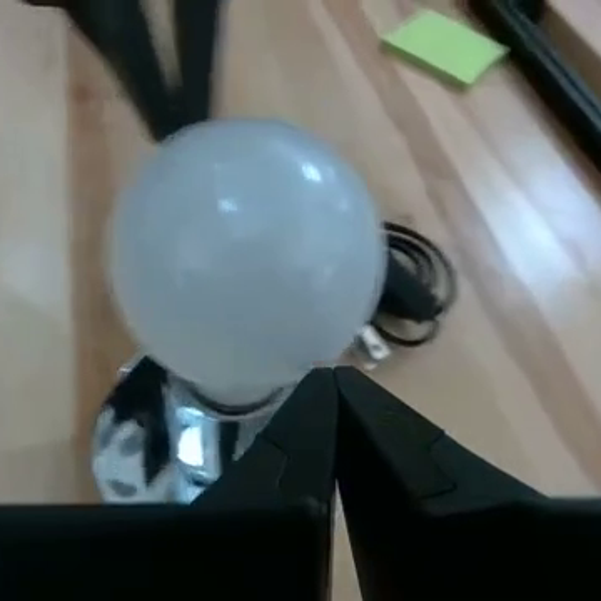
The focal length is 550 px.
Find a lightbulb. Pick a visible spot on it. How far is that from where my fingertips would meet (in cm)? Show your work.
Where the fingertips would meet: pixel (349, 393), depth ≈ 10.9 cm
Lightbulb: pixel (247, 267), depth ≈ 11.4 cm
Ahead = object depth - fingertip depth = 11.4 - 10.9 = 0.5 cm
Right of the fingertips ≈ -2.1 cm
Down from the fingertips ≈ -2.5 cm
Straight-line distance = sqrt(ahead^2 + right^2 + down^2) = sqrt(0.5^2 + (-2.1)^2 + (-2.5)^2) = 3.3 cm
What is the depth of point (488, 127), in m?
0.371
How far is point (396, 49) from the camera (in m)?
0.407
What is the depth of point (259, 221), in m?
0.113
